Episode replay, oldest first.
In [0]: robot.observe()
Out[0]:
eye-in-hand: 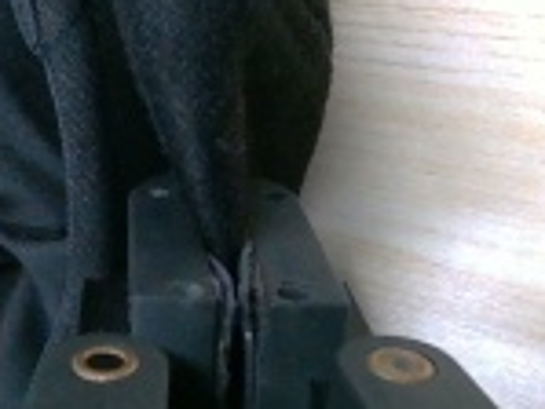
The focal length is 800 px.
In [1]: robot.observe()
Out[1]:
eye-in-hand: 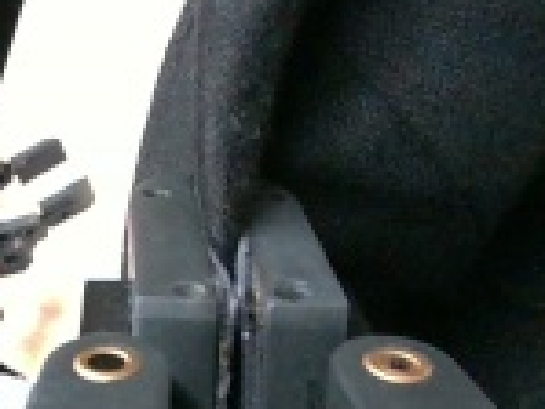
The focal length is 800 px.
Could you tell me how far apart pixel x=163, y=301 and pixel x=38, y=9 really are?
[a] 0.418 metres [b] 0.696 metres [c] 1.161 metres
b
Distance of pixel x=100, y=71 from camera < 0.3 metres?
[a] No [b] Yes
a
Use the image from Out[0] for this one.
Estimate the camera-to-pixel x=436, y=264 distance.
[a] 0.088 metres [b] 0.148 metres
b
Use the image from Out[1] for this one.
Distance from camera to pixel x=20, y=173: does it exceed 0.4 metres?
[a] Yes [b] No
a
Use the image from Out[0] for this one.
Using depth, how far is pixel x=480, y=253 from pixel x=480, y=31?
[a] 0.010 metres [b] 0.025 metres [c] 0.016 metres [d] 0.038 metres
d
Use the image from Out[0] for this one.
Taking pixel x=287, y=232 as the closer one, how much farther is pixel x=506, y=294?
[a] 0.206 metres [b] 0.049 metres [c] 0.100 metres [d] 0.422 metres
b
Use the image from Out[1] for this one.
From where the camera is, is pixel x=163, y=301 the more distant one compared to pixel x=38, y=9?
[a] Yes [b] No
b
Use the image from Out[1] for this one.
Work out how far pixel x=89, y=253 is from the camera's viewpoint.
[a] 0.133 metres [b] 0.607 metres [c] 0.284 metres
b
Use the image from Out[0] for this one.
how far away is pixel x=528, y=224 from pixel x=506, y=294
0.013 metres
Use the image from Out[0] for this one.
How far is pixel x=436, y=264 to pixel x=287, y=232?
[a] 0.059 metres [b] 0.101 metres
a
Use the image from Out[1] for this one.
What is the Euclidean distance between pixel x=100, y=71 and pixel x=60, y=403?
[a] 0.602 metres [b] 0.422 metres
a
